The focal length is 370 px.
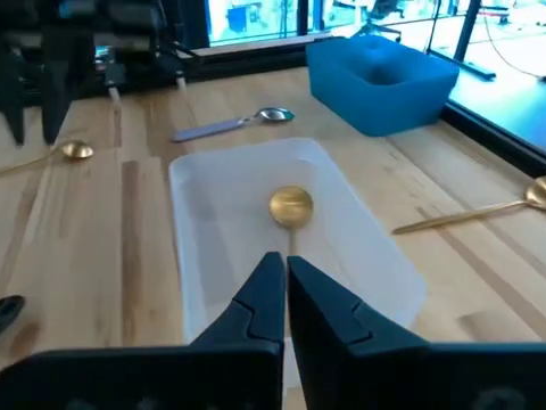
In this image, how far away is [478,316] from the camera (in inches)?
10.33

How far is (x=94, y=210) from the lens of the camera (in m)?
0.359

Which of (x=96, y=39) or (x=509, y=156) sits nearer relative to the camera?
(x=96, y=39)

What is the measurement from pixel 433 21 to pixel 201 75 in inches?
133.27

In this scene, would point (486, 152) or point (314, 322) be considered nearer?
point (314, 322)

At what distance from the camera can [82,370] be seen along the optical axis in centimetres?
3.3

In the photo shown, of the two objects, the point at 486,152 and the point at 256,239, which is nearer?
the point at 256,239

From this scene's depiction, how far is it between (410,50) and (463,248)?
0.322m

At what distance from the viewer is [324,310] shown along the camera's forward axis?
7.1 centimetres

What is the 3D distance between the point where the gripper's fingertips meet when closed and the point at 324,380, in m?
0.043

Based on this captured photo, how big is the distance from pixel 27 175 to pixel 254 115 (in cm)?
29.0

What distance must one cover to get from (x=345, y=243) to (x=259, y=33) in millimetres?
3428

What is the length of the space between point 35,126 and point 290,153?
15.68 inches

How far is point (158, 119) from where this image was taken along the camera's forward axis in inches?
20.25

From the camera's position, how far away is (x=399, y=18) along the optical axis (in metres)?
3.309

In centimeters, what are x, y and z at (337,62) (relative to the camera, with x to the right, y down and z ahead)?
(9.8, -21.8, 56.6)

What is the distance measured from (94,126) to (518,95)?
291.7 centimetres

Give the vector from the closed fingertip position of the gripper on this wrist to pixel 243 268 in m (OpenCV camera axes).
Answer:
(-0.030, 0.033, 0.189)

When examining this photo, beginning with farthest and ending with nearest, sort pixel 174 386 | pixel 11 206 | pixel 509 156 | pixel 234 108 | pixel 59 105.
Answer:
1. pixel 234 108
2. pixel 509 156
3. pixel 11 206
4. pixel 59 105
5. pixel 174 386

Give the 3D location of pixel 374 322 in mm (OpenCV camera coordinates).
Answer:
(18, 21, 66)

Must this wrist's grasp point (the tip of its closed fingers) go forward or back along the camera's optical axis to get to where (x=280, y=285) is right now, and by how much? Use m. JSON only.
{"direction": "back", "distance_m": 0.028}

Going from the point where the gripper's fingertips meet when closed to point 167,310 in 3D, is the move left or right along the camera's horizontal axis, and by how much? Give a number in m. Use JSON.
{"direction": "left", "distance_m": 0.083}

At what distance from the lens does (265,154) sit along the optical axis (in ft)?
1.062

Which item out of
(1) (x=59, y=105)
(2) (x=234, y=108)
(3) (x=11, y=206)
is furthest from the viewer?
(2) (x=234, y=108)

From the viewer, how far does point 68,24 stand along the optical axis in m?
0.249

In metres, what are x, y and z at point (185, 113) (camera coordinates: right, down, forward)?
(-0.126, -0.132, 0.526)

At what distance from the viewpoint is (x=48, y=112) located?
0.814ft
